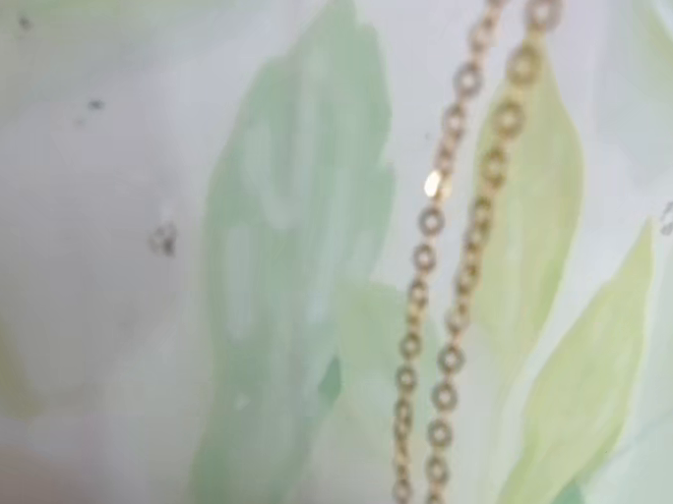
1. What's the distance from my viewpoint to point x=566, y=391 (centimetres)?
10.6 cm.
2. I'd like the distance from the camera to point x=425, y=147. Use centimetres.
8.3 cm.
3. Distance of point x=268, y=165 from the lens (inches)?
I'd say 2.9 in.
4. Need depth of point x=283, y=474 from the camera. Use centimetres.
Maybe 8.3 cm.
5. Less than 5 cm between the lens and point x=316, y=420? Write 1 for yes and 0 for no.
0
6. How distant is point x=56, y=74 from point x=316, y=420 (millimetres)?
About 46 mm.
